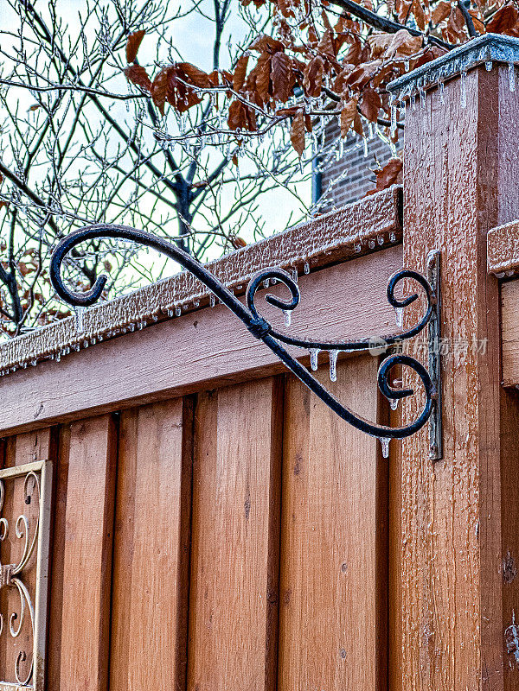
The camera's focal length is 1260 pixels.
- Depth of the screw on metal plate at pixel (435, 357) from the viewer (cm)?
- 125 centimetres
- Which is further into the scene, the spot at pixel (188, 481) or the wrought iron scroll bracket at pixel (292, 341)?
- the spot at pixel (188, 481)
- Tell me the distance from the viewpoint to the spot at pixel (155, 378). Use cm.
- 166 centimetres
- Please tell me the depth of the spot at pixel (439, 269) as seen from the camera. Use cm.
- 126 centimetres
- How far apart are the wrought iron scroll bracket at pixel (292, 341) and the screw on metal plate at pixel (435, 357) in real space, point to point (cm)?
- 16 centimetres
- How far away does the spot at pixel (93, 345) sit from the point where this was shot (cm)?
- 180 centimetres
